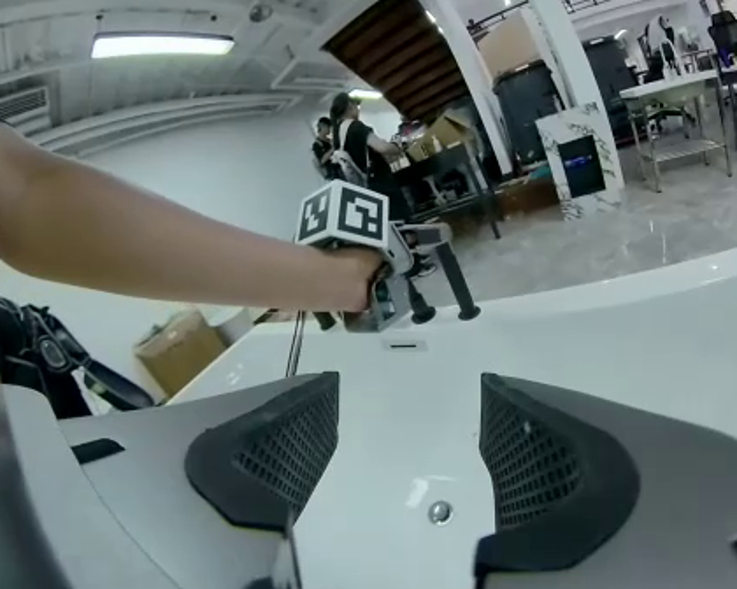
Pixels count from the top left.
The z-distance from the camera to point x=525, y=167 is 2.12 meters.
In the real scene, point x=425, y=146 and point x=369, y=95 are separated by 2.98 meters, point to point.
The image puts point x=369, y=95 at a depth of 4.15 meters.
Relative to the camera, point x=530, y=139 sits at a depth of 1.95 meters.
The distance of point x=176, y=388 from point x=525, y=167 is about 3.53 meters.
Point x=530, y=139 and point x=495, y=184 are 0.57 meters apart.
